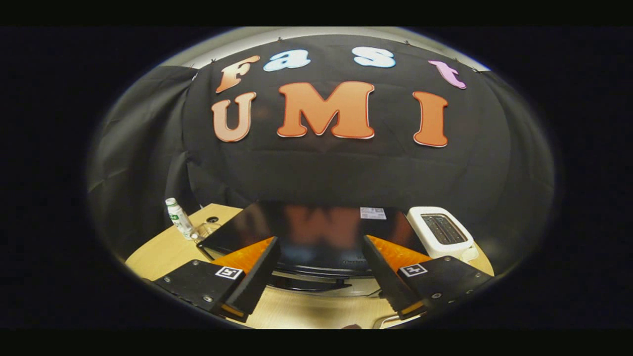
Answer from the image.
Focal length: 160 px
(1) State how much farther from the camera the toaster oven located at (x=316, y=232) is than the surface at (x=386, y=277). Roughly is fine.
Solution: 17 centimeters more distance.
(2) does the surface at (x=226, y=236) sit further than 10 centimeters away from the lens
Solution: Yes
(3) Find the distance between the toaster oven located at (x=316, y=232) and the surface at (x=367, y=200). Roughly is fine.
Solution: My estimate is 43 centimeters.
